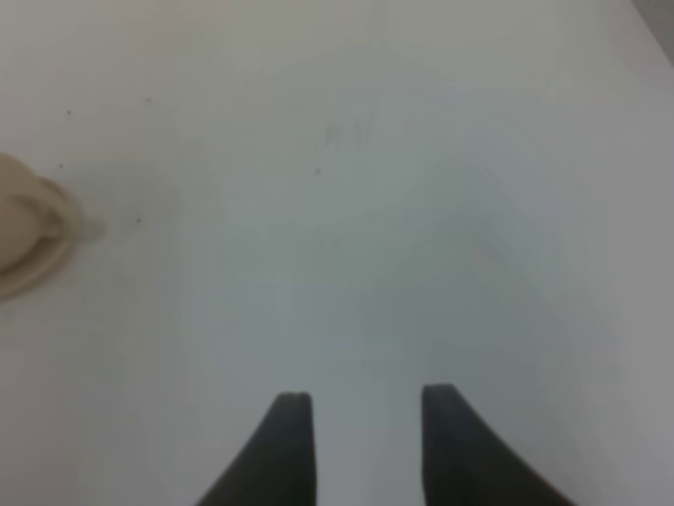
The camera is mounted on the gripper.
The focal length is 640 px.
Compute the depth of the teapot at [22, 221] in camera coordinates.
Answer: It's roughly 416 mm from the lens.
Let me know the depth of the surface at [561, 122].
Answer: Maybe 490 mm.
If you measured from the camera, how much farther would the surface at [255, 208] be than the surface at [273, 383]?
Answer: Close to 83 mm.
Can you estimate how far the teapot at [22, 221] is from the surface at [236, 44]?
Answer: Around 263 mm.
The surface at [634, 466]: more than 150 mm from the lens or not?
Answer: yes
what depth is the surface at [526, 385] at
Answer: Maybe 371 mm.
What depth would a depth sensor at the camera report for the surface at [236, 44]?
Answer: Approximately 586 mm.
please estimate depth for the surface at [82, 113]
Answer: Looks like 553 mm.
